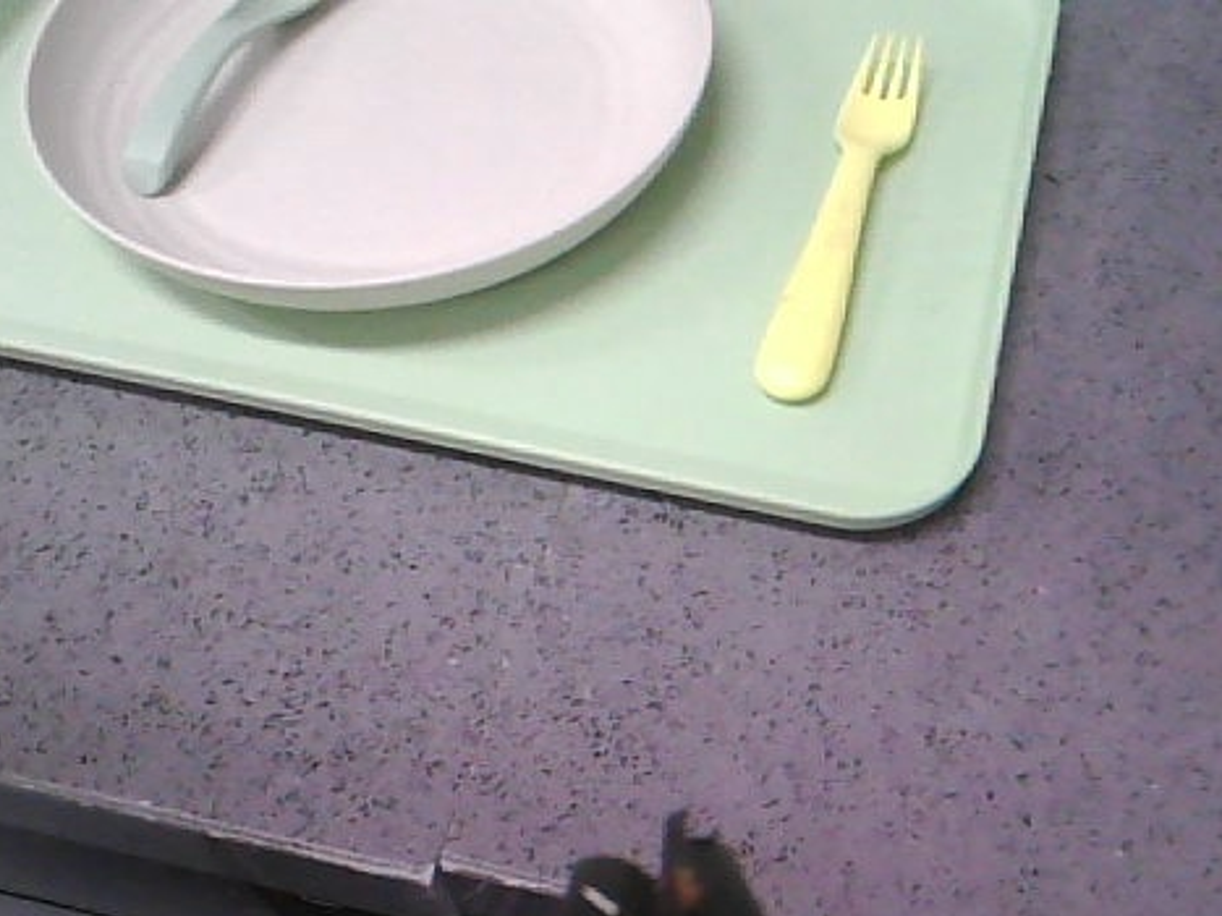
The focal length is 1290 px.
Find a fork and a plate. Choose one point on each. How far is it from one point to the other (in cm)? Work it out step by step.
Fork: pixel (883, 103), depth ≈ 44.0 cm
Plate: pixel (406, 150), depth ≈ 43.7 cm
Offset in the image plane ≈ 16.2 cm
Depth offset = 44.0 - 43.7 = 0.3 cm
Distance = √(offset in the image plane² + depth offset²) = √(16.2² + 0.3²) = 16.2 cm
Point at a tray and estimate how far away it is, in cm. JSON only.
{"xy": [603, 367], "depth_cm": 38.7}
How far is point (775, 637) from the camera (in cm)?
33.9
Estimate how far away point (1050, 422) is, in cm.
37.3
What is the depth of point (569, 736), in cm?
32.7
